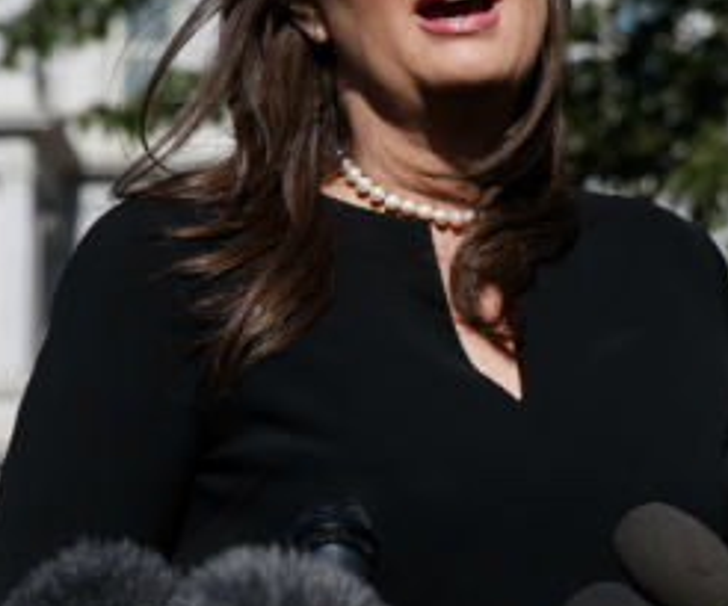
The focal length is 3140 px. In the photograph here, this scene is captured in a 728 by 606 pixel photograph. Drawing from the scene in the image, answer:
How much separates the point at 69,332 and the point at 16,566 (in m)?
0.25

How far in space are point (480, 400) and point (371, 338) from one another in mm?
121

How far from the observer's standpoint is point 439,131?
3166 mm

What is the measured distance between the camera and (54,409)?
2.83 meters

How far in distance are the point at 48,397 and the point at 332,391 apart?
26 cm

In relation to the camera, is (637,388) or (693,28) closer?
(637,388)

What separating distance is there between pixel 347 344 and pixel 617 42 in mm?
11327

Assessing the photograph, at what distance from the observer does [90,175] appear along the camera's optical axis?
45.5 meters

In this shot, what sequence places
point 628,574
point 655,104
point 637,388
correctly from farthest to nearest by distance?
1. point 655,104
2. point 637,388
3. point 628,574

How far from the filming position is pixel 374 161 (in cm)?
319

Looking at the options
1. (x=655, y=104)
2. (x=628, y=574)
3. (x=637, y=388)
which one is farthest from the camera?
(x=655, y=104)

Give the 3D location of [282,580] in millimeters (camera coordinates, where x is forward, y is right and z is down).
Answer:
(2185, -57, 194)

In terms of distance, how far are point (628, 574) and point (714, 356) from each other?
2.04 feet

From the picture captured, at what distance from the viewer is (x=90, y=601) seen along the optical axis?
7.65ft

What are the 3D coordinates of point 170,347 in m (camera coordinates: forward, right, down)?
(2.88, -0.18, 0.04)

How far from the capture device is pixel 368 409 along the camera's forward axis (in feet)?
9.47

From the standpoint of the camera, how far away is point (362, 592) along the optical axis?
7.27 feet

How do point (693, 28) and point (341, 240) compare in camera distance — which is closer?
point (341, 240)

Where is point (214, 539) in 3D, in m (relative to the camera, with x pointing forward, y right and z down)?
(2.89, -0.14, 0.22)

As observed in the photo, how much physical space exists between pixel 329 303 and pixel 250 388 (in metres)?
0.13

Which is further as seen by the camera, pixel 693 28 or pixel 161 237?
pixel 693 28

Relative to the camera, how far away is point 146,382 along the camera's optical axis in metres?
2.87

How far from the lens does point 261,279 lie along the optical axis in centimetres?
293
